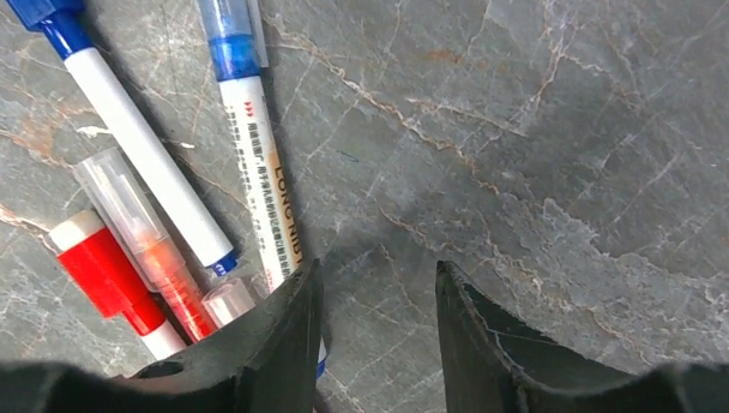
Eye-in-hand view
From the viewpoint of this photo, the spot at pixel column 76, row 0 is 5.5 inches away.
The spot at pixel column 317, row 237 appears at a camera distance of 6.2 inches.
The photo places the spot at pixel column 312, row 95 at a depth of 5.8 inches.
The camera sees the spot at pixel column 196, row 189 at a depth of 6.2 inches.
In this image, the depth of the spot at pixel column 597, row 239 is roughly 6.1 inches.
